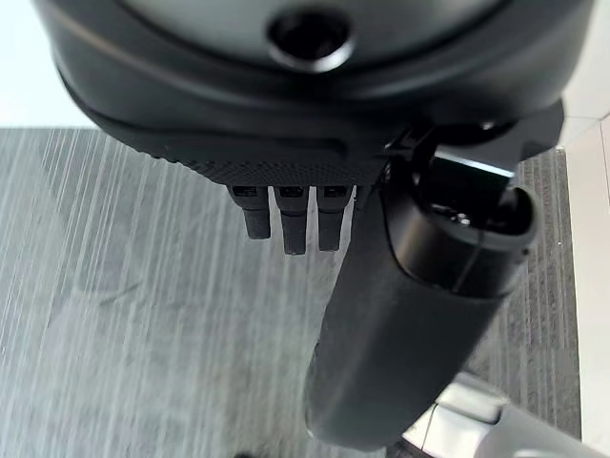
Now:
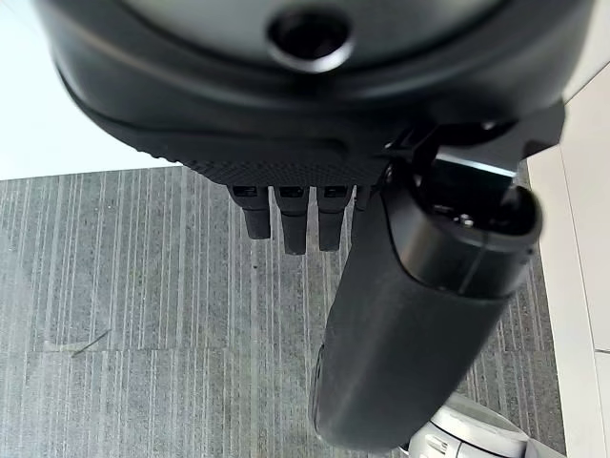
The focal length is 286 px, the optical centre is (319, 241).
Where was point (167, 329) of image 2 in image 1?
[197, 288]
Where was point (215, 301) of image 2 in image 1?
[248, 266]
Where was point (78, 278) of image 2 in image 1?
[115, 229]
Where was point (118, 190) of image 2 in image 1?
hidden
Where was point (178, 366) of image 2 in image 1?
[204, 326]
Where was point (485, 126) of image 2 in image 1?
on the gripper
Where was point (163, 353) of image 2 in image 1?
[191, 311]
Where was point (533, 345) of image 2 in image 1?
[557, 343]
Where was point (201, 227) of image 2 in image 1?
hidden
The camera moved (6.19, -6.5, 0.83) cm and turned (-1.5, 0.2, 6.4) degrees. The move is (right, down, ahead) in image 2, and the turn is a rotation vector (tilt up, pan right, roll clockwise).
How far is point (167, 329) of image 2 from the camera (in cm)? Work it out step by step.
In image 1: (197, 288)
Lens distortion: small
Corrected for the turn = (197, 288) rotated by (1.5, -0.2, -6.4) degrees = (202, 294)
Disparity in x = 202 - 167 = 35 px
Pixels from centre = 202 - 319 = -117 px
Depth = (focal length · move right - pixels from centre · move ahead) / disparity = (286 · 6.19 - (-117) · 0.83) / 35 = (1770.34 - (-97.11)) / 35 = 1867.45 / 35 = 53.4 cm
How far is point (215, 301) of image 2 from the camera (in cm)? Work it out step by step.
In image 1: (248, 266)
Lens distortion: small
Corrected for the turn = (248, 266) rotated by (1.5, -0.2, -6.4) degrees = (250, 266)
Disparity in x = 250 - 215 = 35 px
Pixels from centre = 250 - 319 = -69 px
Depth = (focal length · move right - pixels from centre · move ahead) / disparity = (286 · 6.19 - (-69) · 0.83) / 35 = (1770.34 - (-57.27)) / 35 = 1827.61 / 35 = 52.2 cm
